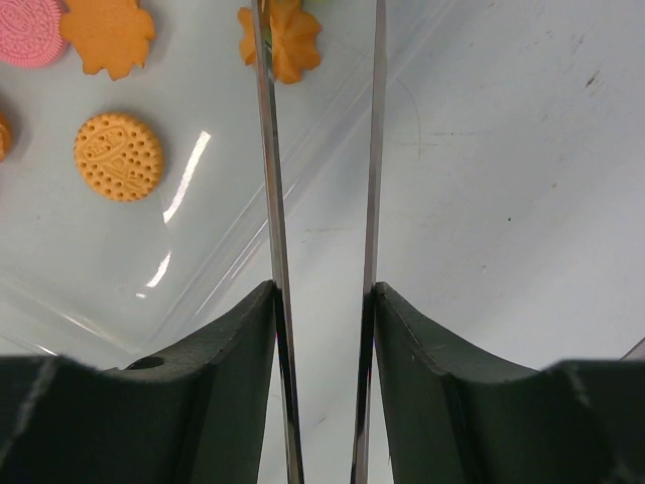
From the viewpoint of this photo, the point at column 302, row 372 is 28.7 centimeters away.
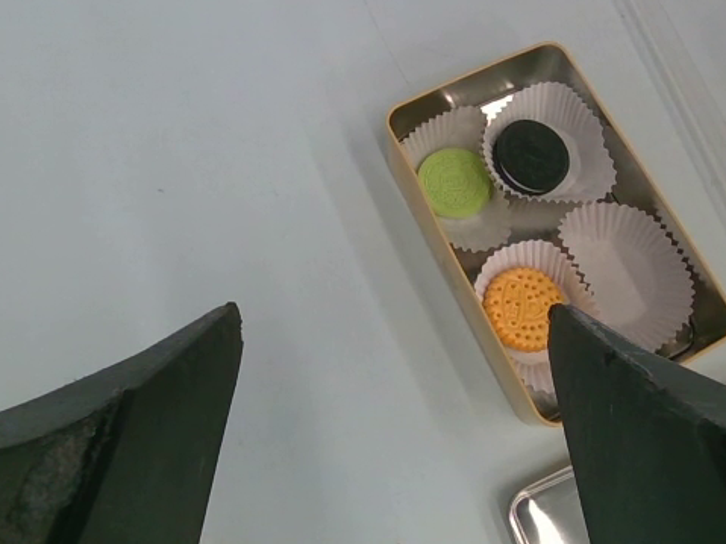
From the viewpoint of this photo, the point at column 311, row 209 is 36.4 centimeters away.
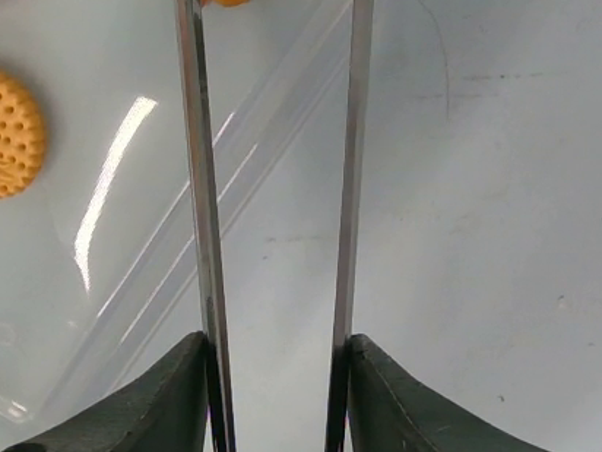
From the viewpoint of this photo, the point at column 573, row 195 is 22.2 centimeters away.
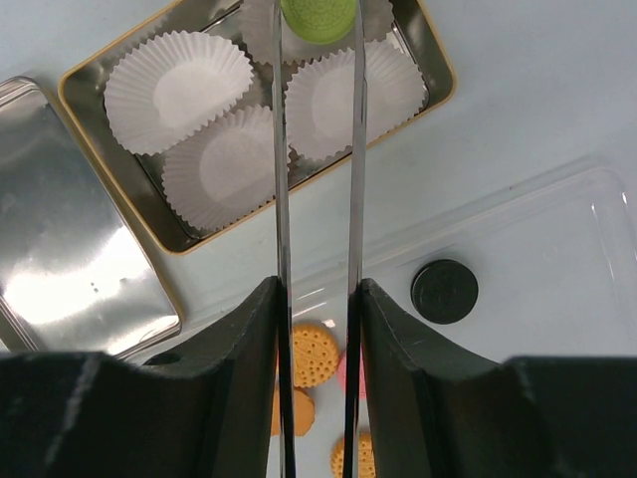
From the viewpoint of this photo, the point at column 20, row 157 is 25.6 centimeters away.
